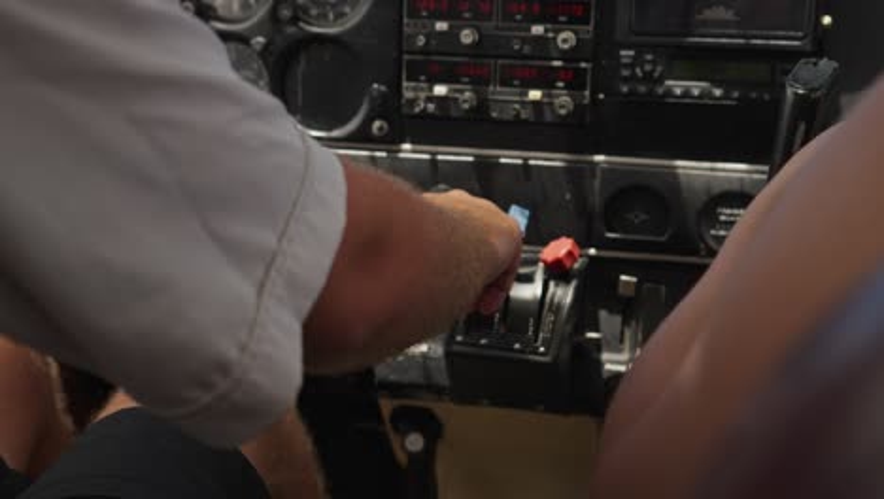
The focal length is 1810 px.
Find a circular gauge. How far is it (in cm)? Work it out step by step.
Position in the image: (325, 86)
Opposite edges: (318, 131), (333, 40)
Span in the image = √((333 - 318)² + (131 - 40)²) = 92 px
True span ≈ 8.0 cm
Depth = focal length × true span / span in the image = 1810 × 8.0 / 92 = 157.4 cm
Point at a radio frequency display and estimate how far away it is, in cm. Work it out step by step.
Position in the image: (448, 72)
Opposite edges: (407, 68), (490, 74)
Span in the image = √((490 - 407)² + (74 - 68)²) = 83 px
True span ≈ 7.0 cm
Depth = focal length × true span / span in the image = 1810 × 7.0 / 83 = 152.7 cm
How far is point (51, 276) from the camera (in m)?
0.928
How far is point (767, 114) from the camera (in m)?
1.483
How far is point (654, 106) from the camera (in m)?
1.500
